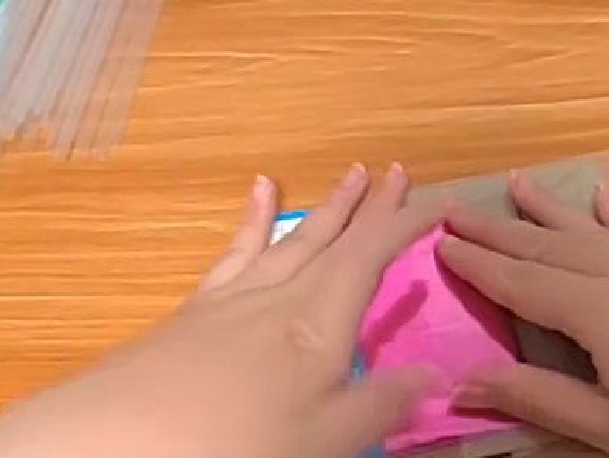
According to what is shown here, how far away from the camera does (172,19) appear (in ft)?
1.469

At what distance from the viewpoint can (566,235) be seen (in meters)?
0.345

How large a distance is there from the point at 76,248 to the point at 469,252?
0.550ft

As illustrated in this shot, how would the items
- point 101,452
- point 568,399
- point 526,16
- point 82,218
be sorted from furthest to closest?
point 526,16 → point 82,218 → point 568,399 → point 101,452

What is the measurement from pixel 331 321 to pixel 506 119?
0.147 metres

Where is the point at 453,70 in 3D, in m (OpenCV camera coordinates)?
(0.073, -0.077, 0.422)

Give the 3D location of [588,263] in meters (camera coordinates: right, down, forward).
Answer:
(0.105, 0.012, 0.328)

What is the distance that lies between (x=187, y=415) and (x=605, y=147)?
0.220 metres

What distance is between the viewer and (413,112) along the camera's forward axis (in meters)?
0.411

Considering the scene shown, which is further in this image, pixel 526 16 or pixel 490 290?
pixel 526 16

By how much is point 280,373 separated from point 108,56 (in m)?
0.211

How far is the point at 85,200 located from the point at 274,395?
5.98 inches

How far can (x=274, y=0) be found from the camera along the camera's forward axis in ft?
1.478

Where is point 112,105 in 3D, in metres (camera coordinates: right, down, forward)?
(-0.093, -0.060, 0.424)

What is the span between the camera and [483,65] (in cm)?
42.1

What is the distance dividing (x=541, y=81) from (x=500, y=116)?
3.0cm

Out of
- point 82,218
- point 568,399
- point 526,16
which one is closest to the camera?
point 568,399

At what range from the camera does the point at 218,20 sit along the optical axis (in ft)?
1.462

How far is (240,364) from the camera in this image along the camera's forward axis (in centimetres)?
30.3

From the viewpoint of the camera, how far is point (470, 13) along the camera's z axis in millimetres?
442

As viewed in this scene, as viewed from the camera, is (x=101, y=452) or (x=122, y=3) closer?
(x=101, y=452)

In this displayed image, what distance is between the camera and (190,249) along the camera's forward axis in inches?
15.09
